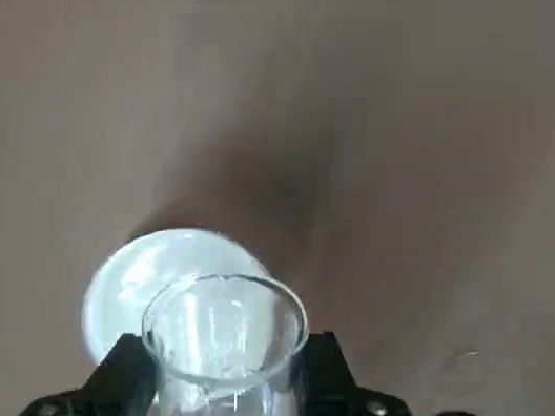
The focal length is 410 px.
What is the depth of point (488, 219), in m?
0.306
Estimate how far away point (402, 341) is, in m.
0.320
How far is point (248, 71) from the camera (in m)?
0.268
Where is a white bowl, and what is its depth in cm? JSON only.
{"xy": [130, 287], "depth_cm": 25.4}
